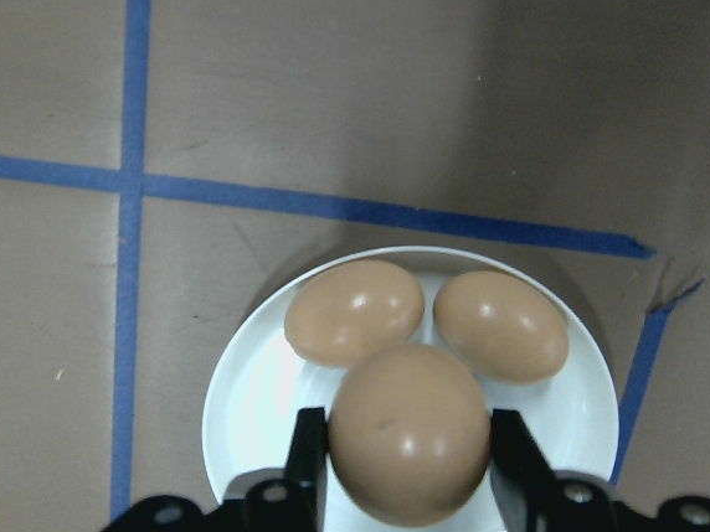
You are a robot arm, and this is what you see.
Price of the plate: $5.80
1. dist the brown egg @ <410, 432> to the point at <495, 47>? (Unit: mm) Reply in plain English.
Close to 166 mm.
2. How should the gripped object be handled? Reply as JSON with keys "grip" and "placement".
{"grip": "gentle but secure", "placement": "lower slowly and release softly"}
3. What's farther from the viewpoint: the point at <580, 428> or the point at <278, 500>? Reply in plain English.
the point at <580, 428>
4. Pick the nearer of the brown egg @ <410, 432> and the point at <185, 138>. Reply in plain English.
I'd say the brown egg @ <410, 432>.
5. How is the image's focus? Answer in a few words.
Slightly soft and blurry.
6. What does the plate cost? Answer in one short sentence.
The plate costs $5.80.
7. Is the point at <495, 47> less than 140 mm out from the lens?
nope
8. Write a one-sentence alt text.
A black gripper holds a brown egg above a white plate with two more brown eggs on it.
